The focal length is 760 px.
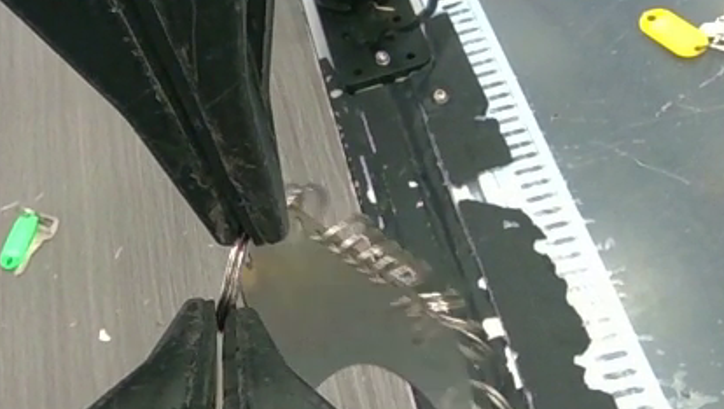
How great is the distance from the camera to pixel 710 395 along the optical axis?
431 millimetres

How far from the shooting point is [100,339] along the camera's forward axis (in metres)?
0.493

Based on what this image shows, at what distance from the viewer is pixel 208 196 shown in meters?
0.129

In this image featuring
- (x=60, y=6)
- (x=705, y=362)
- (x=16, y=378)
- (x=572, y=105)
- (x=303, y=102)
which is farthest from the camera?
(x=303, y=102)

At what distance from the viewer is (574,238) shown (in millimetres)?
489

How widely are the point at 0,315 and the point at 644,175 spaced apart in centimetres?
44.5

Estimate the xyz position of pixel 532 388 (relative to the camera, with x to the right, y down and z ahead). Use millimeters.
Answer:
(93, 104, 443)

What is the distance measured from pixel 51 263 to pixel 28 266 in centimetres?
1.9

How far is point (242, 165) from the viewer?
0.404 feet

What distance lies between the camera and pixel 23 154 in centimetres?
59.1

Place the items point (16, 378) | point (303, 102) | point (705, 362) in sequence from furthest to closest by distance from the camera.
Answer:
point (303, 102), point (16, 378), point (705, 362)

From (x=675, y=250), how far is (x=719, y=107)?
0.356 feet

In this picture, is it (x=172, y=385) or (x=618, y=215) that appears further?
(x=618, y=215)

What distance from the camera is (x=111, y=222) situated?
54.2 cm

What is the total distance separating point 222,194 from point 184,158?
0.011 meters

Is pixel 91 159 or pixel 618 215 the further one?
pixel 91 159

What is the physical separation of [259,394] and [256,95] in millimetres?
47

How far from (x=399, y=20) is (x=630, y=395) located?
313mm

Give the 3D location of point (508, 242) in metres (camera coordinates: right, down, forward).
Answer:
(0.088, 0.024, 0.492)

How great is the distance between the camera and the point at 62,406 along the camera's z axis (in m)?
0.471

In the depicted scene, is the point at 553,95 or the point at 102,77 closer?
the point at 102,77

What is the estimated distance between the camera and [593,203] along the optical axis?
0.500 meters

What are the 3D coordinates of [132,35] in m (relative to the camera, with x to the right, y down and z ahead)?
(-0.032, -0.023, 0.101)
